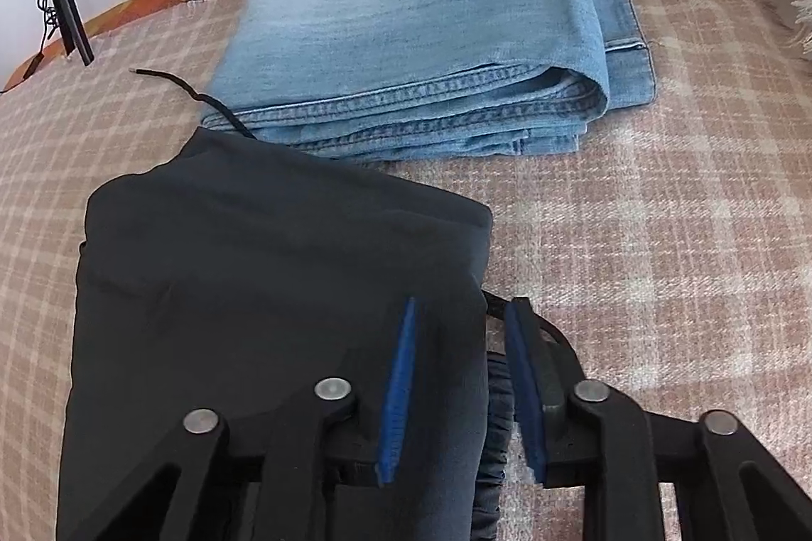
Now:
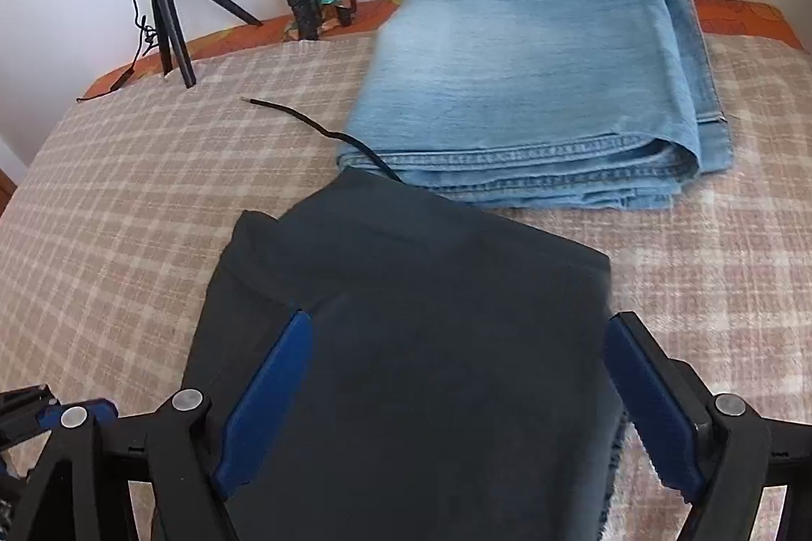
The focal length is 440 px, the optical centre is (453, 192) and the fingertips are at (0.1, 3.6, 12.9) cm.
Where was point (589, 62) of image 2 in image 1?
out of view
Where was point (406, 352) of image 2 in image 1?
[248, 343]
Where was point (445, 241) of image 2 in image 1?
[298, 203]
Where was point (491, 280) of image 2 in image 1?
[342, 252]
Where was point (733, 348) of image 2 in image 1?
[661, 322]
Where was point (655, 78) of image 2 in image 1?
out of view
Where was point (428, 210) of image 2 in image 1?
[281, 169]
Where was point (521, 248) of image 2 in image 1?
[377, 204]
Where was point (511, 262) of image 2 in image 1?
[365, 229]
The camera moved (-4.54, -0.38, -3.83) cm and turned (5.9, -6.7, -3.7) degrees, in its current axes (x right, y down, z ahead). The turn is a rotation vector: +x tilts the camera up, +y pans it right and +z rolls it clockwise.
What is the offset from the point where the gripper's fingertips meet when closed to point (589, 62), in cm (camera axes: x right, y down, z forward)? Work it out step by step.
Same point in image 1: out of view, so can't triangulate
Depth ≈ 28.6 cm
Right of the camera ≈ 9.4 cm
Down from the camera ≈ -9.1 cm
Offset = (right, down, depth) - fingertips = (9.4, -9.1, 28.6) - (0.1, 3.6, 12.9) = (9.3, -12.7, 15.7) cm
Would the fingertips close on that exact spot? no
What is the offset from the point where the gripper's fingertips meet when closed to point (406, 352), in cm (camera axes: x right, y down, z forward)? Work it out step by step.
Same point in image 1: (248, 343)
Lens distortion: too large to triangulate
Depth ≈ 19.2 cm
Right of the camera ≈ -2.2 cm
Down from the camera ≈ 7.4 cm
Offset = (right, down, depth) - fingertips = (-2.2, 7.4, 19.2) - (0.1, 3.6, 12.9) = (-2.3, 3.8, 6.3) cm
Would the fingertips close on that exact spot? no
